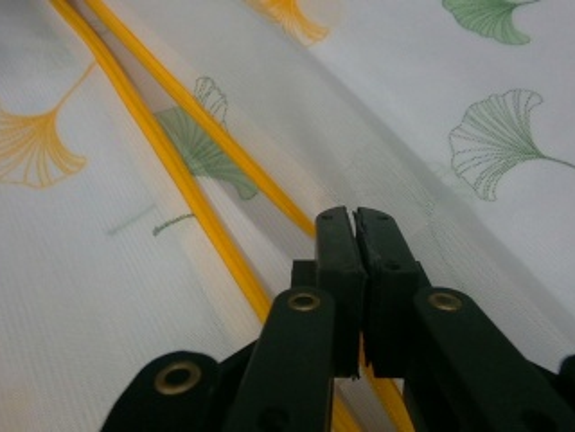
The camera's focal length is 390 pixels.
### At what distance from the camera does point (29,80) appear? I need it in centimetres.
Estimated at 16.9 cm.

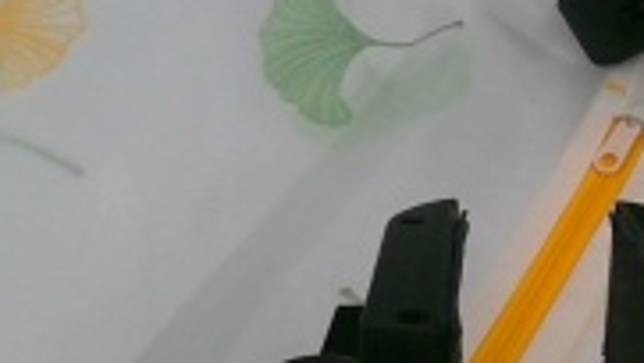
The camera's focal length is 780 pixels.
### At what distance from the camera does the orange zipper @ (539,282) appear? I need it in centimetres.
Estimated at 19.8 cm.

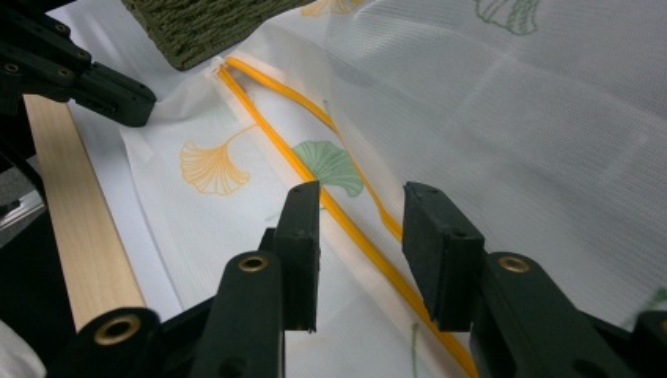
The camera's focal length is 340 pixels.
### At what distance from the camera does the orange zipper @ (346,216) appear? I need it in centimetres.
Estimated at 17.4 cm.

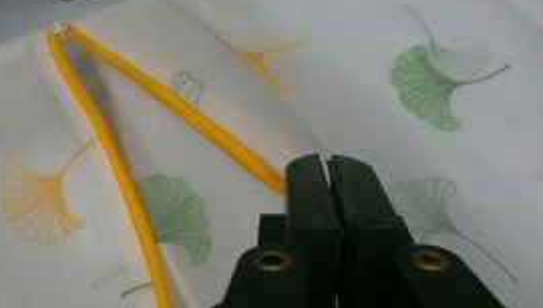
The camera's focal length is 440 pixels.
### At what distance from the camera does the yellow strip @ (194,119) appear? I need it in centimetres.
Estimated at 22.9 cm.

